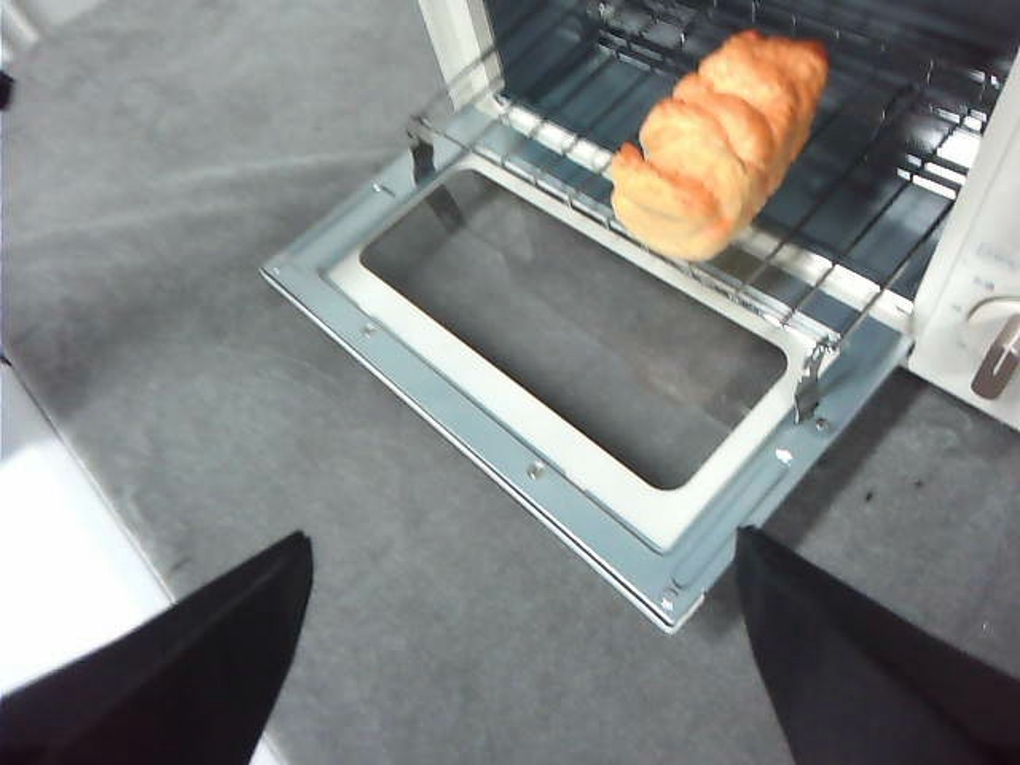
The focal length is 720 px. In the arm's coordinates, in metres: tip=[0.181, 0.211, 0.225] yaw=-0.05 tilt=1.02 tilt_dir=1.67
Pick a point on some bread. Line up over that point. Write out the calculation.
Bread: at (721, 142)
Going straight down, the gripper lands at: (642, 755)
Error right in the picture ≈ 0.063 m
Error up in the picture ≈ 0.207 m
Picture right, in the arm's axes = (cos(yaw), sin(yaw)) = (cos(-0.05), sin(-0.05)) = (0.999, -0.050)
Picture up, in the arm's axes = (-sin(yaw), cos(yaw)) = (0.050, 0.999)
Move = error right · picture right + error up · picture up = 0.063 · (0.999, -0.050) + 0.207 · (0.050, 0.999) = (0.073, 0.204) m
Target = tip + move = (0.181, 0.211) + (0.073, 0.204) = (0.254, 0.415) m
Distance to move = √(0.073² + 0.204²) = 0.217 m
Lined up before moving (within 0.02 m)? 0.217 ≥ 0.02, so no
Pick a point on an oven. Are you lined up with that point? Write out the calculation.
Oven: at (649, 397)
Going straight down, the gripper lands at: (642, 755)
Error right in the picture ≈ 0.019 m
Error up in the picture ≈ 0.163 m
Picture right, in the arm's axes = (cos(yaw), sin(yaw)) = (cos(-0.05), sin(-0.05)) = (0.999, -0.050)
Picture up, in the arm's axes = (-sin(yaw), cos(yaw)) = (0.050, 0.999)
Move = error right · picture right + error up · picture up = 0.019 · (0.999, -0.050) + 0.163 · (0.050, 0.999) = (0.027, 0.162) m
Target = tip + move = (0.181, 0.211) + (0.027, 0.162) = (0.208, 0.373) m
Distance to move = √(0.027² + 0.162²) = 0.164 m
Lined up (within 0.02 m)? 0.164 ≥ 0.02, so no
